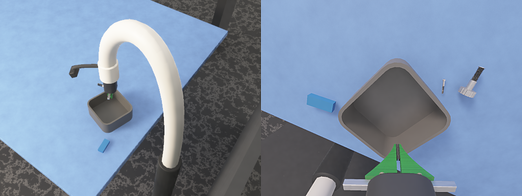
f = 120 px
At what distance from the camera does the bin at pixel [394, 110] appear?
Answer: 26.5cm
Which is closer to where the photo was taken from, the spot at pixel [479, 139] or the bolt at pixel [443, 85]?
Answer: the bolt at pixel [443, 85]
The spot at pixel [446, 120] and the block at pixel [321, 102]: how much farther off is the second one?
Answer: 5.5cm
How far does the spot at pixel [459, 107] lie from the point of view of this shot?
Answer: 25.7cm
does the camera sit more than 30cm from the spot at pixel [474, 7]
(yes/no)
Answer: no
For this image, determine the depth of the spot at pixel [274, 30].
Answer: 21.4cm
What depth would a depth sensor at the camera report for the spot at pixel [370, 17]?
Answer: 19.9cm
